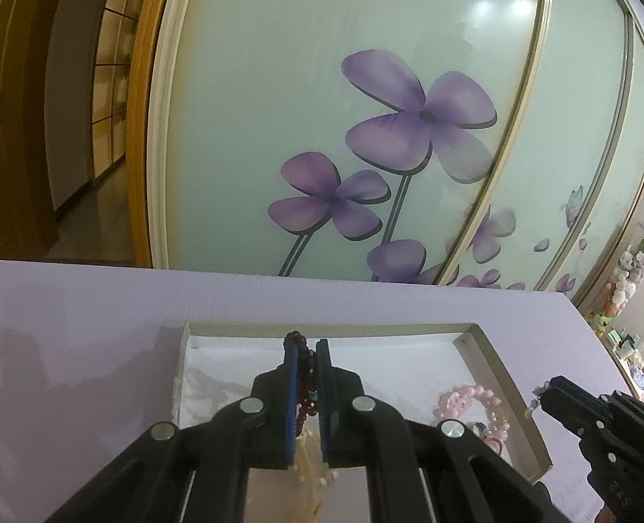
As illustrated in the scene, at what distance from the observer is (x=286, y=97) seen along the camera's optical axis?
475 mm

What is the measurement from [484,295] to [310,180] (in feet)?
1.33

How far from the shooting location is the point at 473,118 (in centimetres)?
56.6

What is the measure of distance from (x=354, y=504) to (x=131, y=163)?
1.985 feet

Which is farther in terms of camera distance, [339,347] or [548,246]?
[548,246]

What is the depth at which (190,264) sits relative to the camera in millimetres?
647

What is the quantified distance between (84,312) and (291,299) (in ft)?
0.68

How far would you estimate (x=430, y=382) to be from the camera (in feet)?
0.78

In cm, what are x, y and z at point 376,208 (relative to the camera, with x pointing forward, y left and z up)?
(67.2, -13.1, 12.7)

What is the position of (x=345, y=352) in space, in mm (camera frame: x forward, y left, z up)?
(242, -21, -79)

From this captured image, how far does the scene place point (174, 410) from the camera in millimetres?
138

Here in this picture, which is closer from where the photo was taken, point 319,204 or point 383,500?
point 383,500

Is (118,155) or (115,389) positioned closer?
(115,389)

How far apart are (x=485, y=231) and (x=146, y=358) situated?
0.96 metres

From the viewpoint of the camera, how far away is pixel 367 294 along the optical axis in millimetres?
322

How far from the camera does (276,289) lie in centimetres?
29.1

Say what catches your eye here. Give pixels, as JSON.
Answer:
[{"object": "pink bracelet", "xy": [472, 399]}, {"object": "dark red bead string", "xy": [306, 385]}]

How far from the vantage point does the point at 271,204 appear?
60.6 cm
